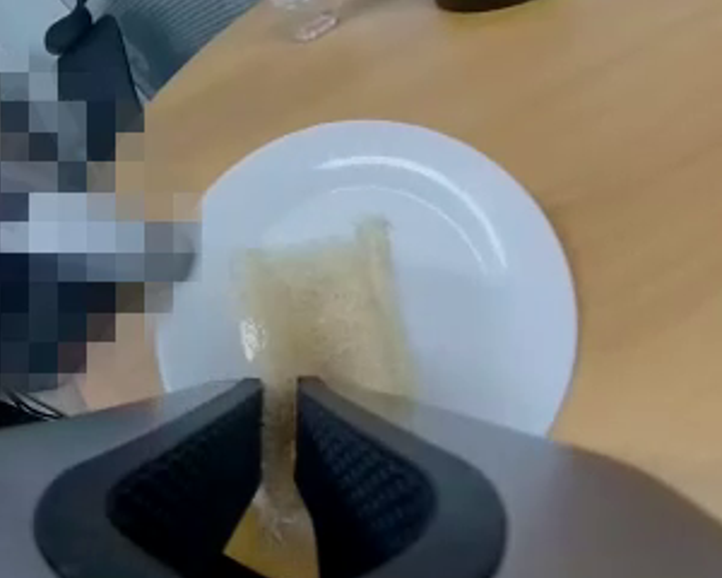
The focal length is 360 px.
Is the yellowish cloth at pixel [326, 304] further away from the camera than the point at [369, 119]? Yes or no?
no

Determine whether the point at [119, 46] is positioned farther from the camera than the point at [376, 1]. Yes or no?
yes

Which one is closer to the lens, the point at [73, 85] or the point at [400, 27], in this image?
the point at [400, 27]

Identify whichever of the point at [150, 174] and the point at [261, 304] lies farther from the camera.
the point at [150, 174]

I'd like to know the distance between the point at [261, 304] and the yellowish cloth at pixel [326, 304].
2.2 cm

